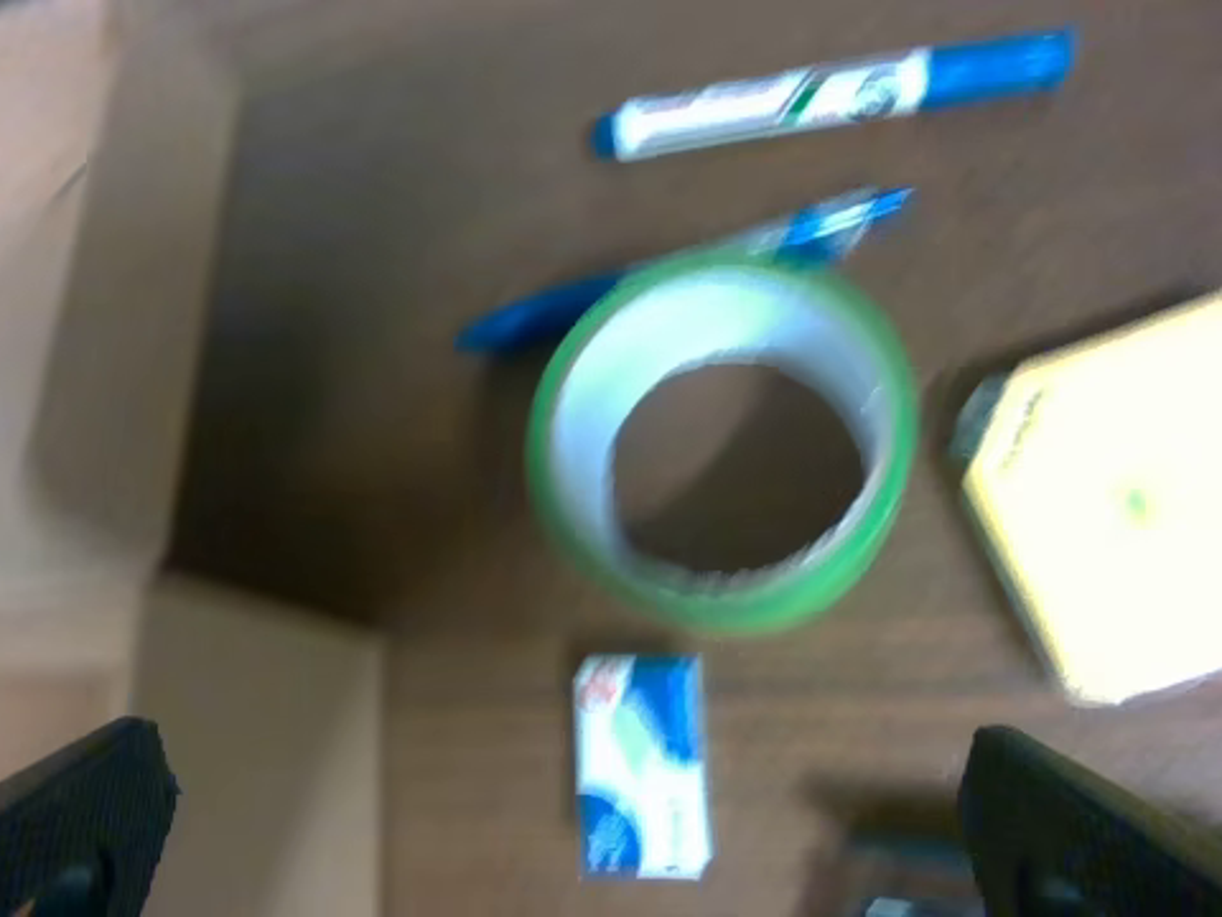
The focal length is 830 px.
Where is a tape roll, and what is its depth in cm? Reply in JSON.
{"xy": [719, 306], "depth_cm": 22.0}
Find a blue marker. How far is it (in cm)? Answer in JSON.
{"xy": [927, 77], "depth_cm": 24.4}
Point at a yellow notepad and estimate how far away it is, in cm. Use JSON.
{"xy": [1177, 485], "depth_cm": 19.4}
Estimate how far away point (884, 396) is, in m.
0.19
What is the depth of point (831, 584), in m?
0.19
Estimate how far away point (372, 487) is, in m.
0.28
